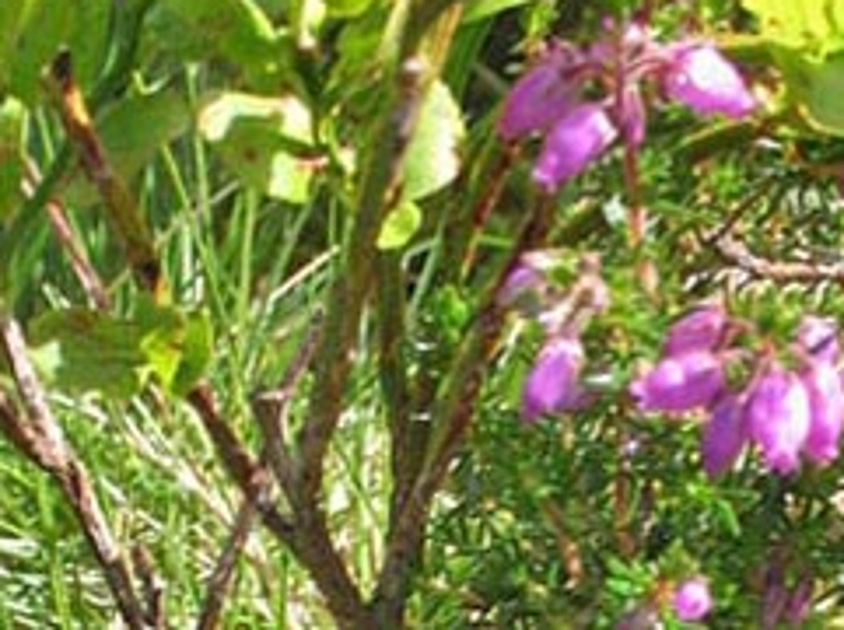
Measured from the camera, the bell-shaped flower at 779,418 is 265mm away.
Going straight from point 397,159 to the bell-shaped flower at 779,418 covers 27mm.
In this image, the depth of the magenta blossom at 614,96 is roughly 265mm.
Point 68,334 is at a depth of 281mm.
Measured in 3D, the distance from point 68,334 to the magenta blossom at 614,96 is 40mm.
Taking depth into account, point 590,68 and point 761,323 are 19mm apart.
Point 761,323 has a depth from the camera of 271mm.
